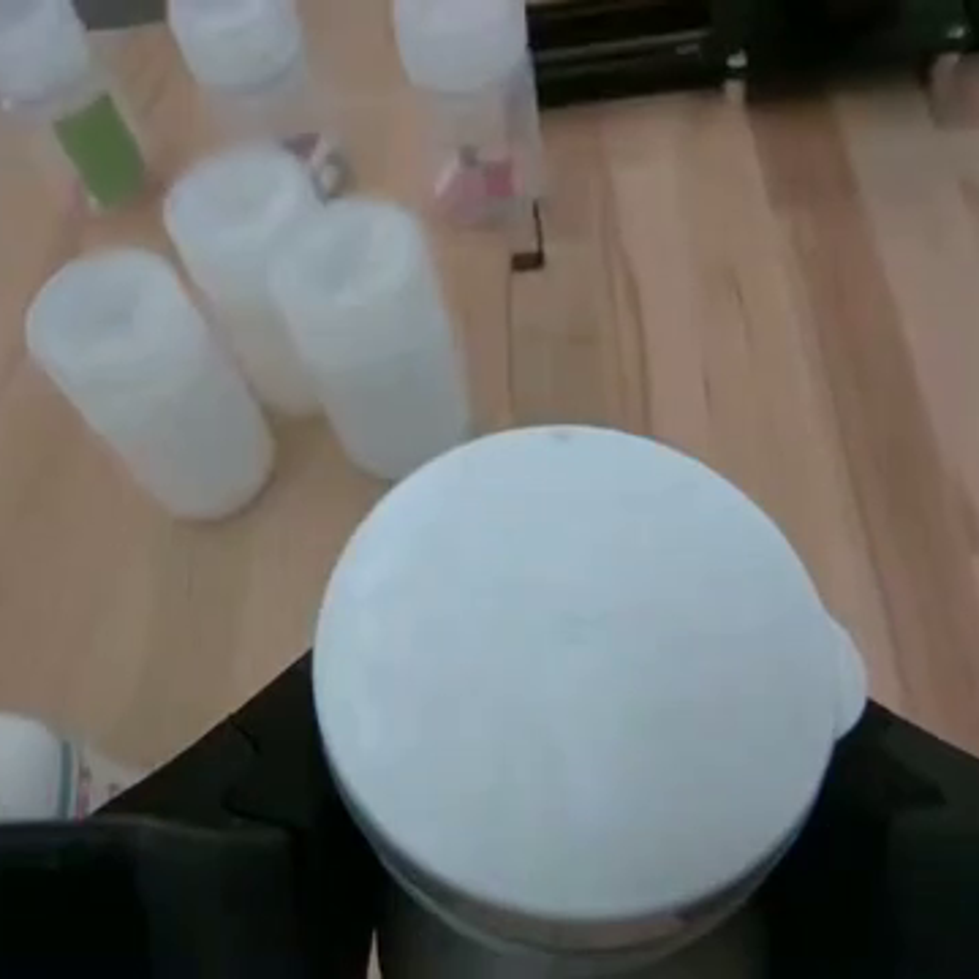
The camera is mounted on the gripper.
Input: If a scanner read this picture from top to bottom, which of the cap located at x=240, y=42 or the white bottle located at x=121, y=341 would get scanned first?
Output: The cap
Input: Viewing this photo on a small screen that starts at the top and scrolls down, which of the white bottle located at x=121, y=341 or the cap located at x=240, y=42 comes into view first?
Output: The cap
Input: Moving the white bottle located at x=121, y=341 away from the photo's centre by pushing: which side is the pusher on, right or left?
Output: Right
